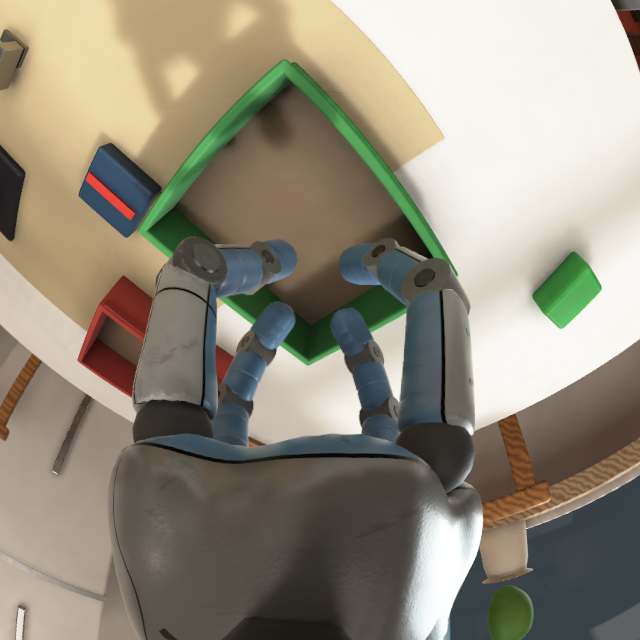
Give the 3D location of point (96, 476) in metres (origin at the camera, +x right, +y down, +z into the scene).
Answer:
(-0.973, 0.682, 0.873)

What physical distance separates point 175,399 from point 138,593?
0.116ft

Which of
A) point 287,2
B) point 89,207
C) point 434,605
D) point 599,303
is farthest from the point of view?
point 599,303

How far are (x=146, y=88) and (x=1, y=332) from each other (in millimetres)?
2363

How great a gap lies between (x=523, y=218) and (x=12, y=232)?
1.595 ft

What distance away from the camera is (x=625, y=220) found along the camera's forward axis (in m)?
0.154

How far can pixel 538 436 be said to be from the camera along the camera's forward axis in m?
0.795

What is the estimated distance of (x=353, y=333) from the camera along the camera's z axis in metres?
0.126

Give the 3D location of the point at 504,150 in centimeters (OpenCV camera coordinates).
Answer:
(12.4, -11.4, 14.5)

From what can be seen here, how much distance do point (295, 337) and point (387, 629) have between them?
0.208 metres

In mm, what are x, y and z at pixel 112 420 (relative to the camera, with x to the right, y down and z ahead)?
(-979, 474, 1074)

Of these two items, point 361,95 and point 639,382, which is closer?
point 361,95

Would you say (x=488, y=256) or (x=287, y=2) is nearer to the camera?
(x=287, y=2)

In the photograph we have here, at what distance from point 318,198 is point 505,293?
18.3 cm

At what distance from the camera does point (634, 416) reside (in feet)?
1.750

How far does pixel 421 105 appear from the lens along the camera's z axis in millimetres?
133

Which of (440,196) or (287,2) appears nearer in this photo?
(287,2)

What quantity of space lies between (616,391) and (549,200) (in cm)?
106.8

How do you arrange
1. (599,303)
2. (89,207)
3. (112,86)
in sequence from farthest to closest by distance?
(599,303) → (89,207) → (112,86)

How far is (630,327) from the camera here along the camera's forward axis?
24.2 centimetres

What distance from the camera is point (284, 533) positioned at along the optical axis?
2.6 cm

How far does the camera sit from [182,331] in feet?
0.173

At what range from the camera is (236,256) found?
0.079 metres
